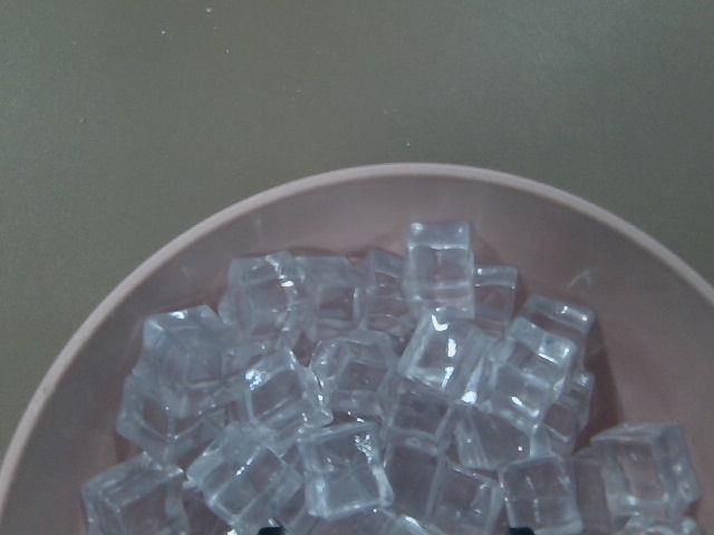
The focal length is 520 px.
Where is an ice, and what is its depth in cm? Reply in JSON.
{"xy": [132, 498], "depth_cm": 14.5}
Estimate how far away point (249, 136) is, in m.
0.247
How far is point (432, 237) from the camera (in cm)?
16.3
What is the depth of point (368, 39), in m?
0.259
